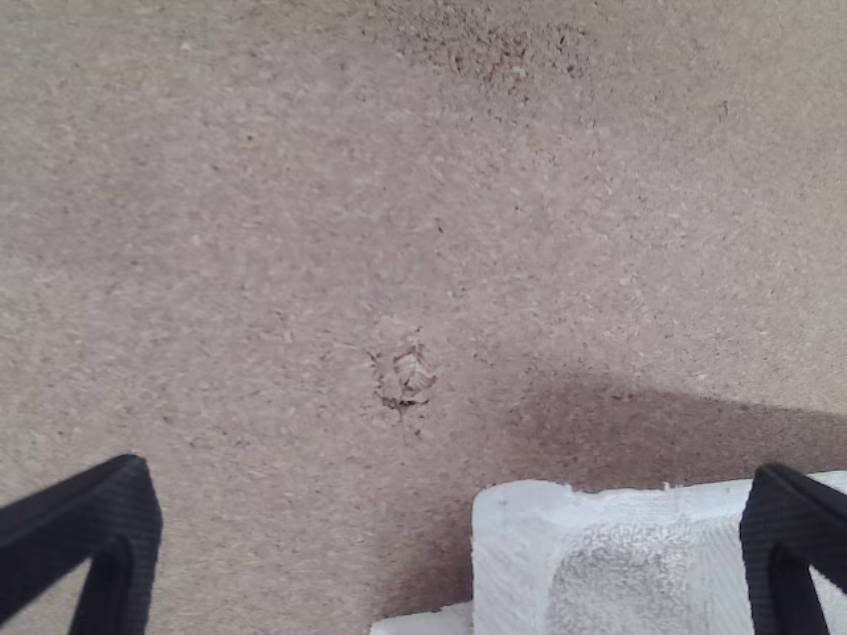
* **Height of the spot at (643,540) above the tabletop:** 0.6 inches
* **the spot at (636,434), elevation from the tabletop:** 0.0 inches
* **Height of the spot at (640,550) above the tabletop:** 0.6 inches
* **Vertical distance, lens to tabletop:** 5.6 inches
